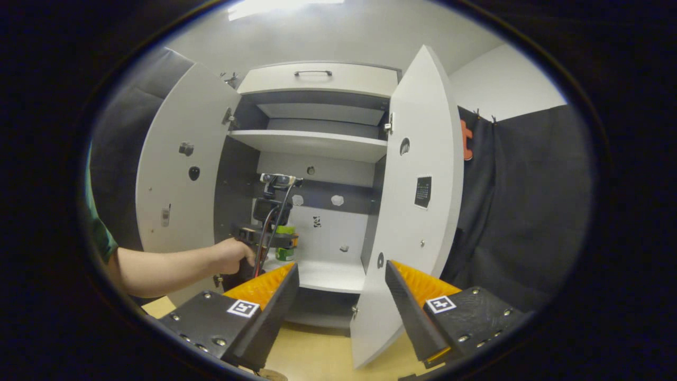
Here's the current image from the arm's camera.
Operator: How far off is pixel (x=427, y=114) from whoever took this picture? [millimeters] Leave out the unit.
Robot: 184
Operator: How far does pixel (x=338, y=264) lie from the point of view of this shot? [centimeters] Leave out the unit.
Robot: 59.1
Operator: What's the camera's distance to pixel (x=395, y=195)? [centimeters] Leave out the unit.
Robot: 29.9
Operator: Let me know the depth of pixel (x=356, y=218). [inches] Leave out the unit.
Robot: 25.3
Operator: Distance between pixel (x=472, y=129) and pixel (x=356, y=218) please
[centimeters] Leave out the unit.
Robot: 90.3
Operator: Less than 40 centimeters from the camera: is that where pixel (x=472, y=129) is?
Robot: no
